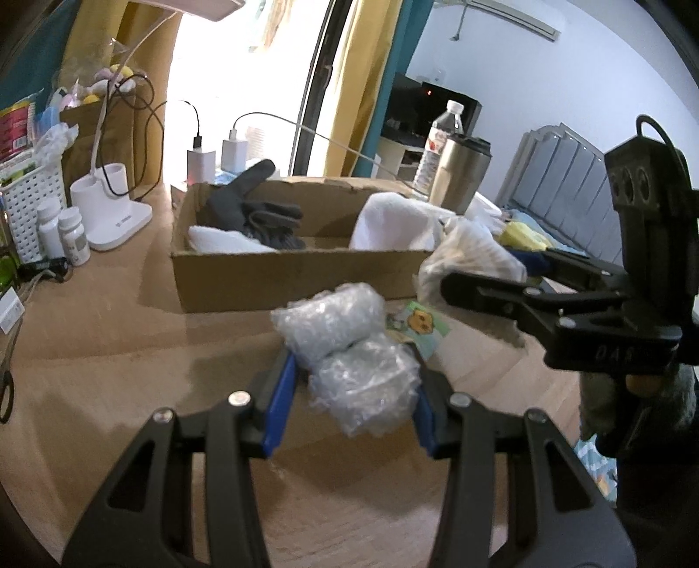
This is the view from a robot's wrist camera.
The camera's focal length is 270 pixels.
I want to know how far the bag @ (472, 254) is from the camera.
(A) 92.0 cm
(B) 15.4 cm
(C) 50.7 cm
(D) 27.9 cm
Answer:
(B)
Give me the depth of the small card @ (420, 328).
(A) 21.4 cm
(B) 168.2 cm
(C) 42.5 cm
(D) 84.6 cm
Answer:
(A)
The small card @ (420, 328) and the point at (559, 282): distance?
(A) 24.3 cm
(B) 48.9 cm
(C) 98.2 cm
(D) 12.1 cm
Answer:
(D)
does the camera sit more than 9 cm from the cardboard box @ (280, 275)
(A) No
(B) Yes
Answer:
(B)
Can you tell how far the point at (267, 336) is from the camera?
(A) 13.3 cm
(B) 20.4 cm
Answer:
(B)
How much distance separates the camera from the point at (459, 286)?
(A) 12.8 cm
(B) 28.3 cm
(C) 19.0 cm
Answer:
(A)
